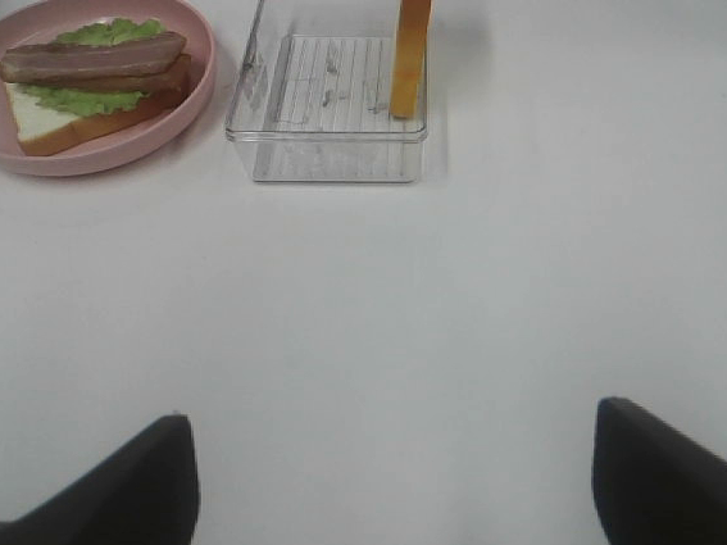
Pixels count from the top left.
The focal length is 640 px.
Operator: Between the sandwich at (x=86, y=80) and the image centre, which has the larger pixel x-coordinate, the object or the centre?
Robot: the centre
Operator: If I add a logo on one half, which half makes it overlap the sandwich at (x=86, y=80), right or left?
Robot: left
